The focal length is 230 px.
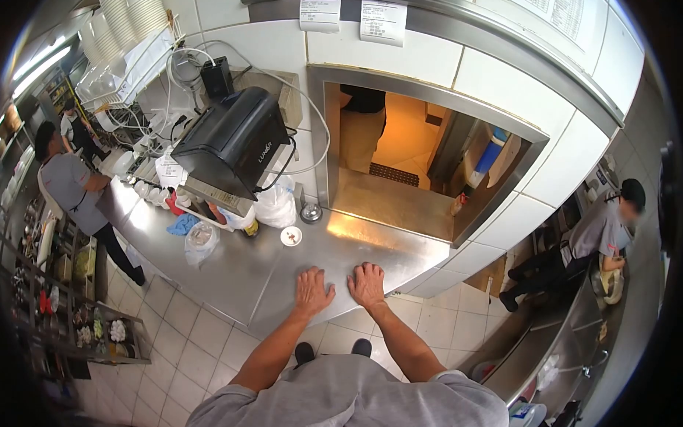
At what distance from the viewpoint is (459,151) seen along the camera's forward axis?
1.638m

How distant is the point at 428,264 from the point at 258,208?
0.601 m

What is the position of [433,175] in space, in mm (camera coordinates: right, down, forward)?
(884, -350, 2011)

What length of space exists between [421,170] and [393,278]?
1604mm

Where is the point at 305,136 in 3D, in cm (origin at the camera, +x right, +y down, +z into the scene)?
(-9.5, -20.7, 57.7)

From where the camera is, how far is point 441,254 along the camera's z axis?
0.757m

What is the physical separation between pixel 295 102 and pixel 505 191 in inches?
23.13

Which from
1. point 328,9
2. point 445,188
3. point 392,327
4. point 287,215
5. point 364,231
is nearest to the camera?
point 328,9

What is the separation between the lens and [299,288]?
642 millimetres

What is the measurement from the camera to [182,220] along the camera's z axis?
2.473ft

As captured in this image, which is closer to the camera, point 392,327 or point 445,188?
point 392,327

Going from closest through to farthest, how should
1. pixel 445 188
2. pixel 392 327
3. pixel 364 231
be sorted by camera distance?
pixel 392 327, pixel 364 231, pixel 445 188

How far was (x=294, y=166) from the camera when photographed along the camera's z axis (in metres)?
0.643

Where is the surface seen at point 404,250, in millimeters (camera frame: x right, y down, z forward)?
(218, 128, 761)

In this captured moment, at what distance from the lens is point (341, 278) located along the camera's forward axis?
704 millimetres

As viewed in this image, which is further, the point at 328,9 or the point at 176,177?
the point at 176,177

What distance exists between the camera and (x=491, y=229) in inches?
25.36

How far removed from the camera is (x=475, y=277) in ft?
5.039

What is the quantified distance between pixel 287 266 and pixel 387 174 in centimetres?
153.2

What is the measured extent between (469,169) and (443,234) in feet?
3.107

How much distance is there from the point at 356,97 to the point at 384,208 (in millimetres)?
586

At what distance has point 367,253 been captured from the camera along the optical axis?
750 millimetres

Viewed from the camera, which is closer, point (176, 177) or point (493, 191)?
point (176, 177)
